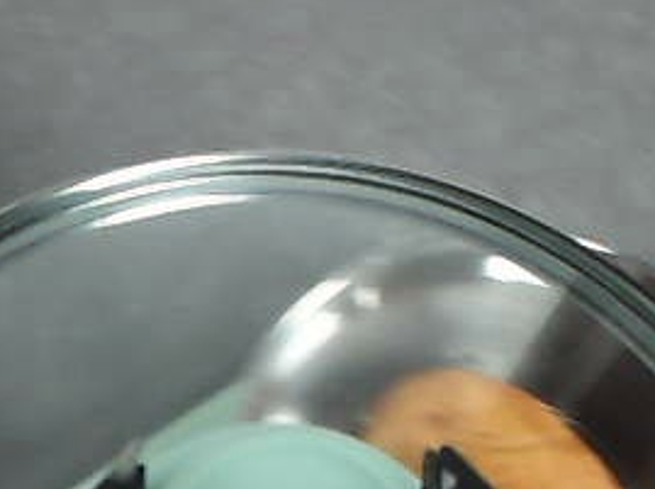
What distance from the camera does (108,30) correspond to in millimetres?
512

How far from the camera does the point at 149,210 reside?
17.7cm

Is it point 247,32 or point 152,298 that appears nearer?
point 152,298

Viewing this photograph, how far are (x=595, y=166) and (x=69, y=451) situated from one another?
38.0 cm

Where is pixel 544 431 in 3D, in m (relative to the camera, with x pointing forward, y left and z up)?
(0.195, -0.038, -0.033)

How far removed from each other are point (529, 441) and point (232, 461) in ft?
0.358

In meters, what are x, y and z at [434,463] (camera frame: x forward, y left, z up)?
(0.116, -0.011, -0.023)

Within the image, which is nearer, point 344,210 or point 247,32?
point 344,210

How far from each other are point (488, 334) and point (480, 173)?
33.0 cm

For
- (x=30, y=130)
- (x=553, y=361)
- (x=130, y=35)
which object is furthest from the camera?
(x=130, y=35)

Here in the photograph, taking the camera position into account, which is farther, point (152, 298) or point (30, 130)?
point (30, 130)

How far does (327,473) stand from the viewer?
10.8cm

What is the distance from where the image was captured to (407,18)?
540 millimetres

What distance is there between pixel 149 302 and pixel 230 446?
0.240 feet

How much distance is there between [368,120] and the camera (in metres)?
0.506

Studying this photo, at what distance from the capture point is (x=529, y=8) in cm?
55.6

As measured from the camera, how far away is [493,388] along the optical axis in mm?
190

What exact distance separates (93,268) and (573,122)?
0.384 meters

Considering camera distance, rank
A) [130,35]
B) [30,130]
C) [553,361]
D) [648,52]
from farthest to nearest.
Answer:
[648,52], [130,35], [30,130], [553,361]

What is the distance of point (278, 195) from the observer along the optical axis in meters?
0.179

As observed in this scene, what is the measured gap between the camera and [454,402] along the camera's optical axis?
19.6 centimetres

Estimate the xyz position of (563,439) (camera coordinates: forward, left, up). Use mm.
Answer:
(196, -41, -34)

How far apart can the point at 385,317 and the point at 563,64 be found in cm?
38.7
